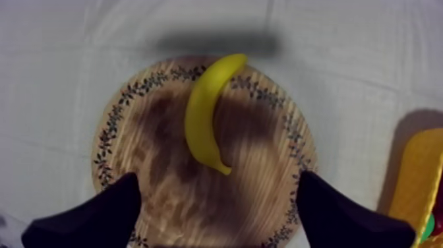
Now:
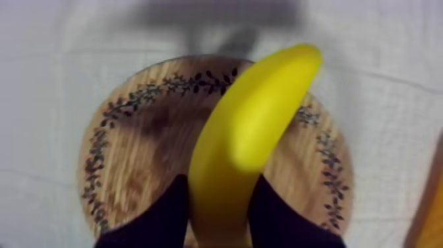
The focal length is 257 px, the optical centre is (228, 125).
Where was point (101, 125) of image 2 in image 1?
[119, 103]
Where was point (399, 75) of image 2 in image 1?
[353, 74]
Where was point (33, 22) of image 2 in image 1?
[69, 21]
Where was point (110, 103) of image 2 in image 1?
[128, 85]
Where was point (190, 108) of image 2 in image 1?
[188, 92]
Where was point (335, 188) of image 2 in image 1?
[300, 161]
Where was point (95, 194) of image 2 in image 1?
[105, 161]
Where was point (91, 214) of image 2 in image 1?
[99, 178]
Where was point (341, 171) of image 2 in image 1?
[303, 147]
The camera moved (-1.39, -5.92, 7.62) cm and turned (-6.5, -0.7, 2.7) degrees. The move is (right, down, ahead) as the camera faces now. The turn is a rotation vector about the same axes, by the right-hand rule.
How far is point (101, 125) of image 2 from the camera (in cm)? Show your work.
In image 1: (119, 103)
Lens distortion: too large to triangulate
Estimated depth ≈ 24.1 cm
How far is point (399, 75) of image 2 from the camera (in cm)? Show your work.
In image 1: (353, 74)
Lens distortion: too large to triangulate
Estimated depth ≈ 22.7 cm
